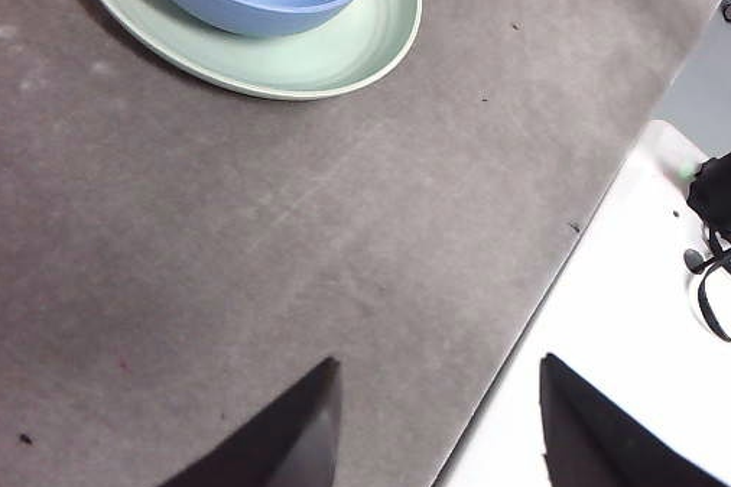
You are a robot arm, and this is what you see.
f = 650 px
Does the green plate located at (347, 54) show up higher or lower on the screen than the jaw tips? higher
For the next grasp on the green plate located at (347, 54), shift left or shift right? left
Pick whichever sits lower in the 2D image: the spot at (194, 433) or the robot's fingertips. the spot at (194, 433)
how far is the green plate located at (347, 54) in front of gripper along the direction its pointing 30.7 cm
